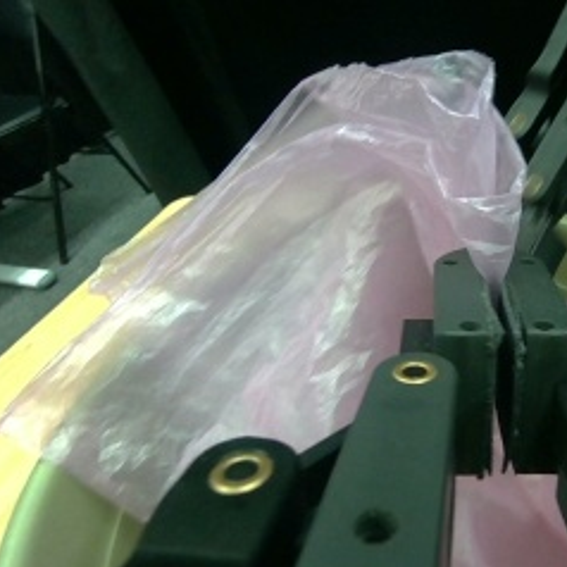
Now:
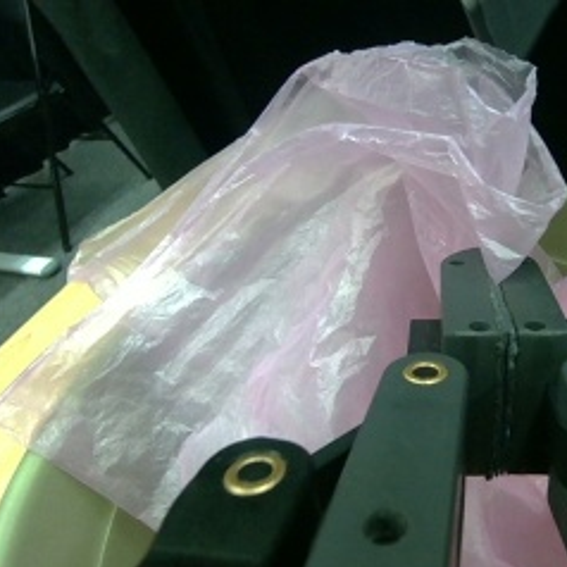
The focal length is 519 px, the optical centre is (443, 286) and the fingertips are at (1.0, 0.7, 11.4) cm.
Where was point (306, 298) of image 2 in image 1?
[301, 313]
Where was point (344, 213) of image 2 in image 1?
[338, 228]
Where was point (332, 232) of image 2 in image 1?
[326, 247]
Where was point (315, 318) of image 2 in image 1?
[312, 333]
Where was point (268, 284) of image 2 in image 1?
[260, 297]
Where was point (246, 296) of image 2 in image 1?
[240, 309]
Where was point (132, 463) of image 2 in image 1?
[136, 469]
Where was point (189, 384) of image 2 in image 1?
[187, 394]
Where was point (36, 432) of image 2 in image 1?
[46, 440]
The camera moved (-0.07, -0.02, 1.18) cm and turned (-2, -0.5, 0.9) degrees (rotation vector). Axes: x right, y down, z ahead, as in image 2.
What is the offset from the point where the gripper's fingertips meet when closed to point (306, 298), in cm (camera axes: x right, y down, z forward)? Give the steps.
In image 1: (301, 313)
Lens distortion: small
Corrected for the turn = (301, 313) rotated by (2, 0.5, -0.9) degrees = (306, 297)
Parallax in y = 297 - 298 = -1 px, too small to triangulate
Depth by eye ~ 15.0 cm
Right of the camera = (x - centre x) * depth / focal length = (306 - 443) * 15.0 / 519 = -4.0 cm
Down from the camera = (y - centre y) * depth / focal length = (298 - 286) * 15.0 / 519 = 0.3 cm
Offset = (right, down, depth) - fingertips = (-4.0, 0.3, 15.0) - (1.0, 0.7, 11.4) = (-5.0, -0.4, 3.6) cm
Would closing now pinch that exact spot? no
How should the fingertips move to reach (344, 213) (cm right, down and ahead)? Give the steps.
In image 1: (338, 228)
Lens distortion: small
Corrected for the turn = (338, 228) rotated by (2, 0.5, -0.9) degrees = (341, 211)
Parallax in x = 341 - 344 = -3 px, too small to triangulate
Depth by eye ~ 14.7 cm
Right of the camera = (x - centre x) * depth / focal length = (344 - 443) * 14.7 / 519 = -2.8 cm
Down from the camera = (y - centre y) * depth / focal length = (213 - 286) * 14.7 / 519 = -2.1 cm
Offset = (right, down, depth) - fingertips = (-2.8, -2.1, 14.7) - (1.0, 0.7, 11.4) = (-3.8, -2.8, 3.3) cm
Would closing now pinch that exact spot? no
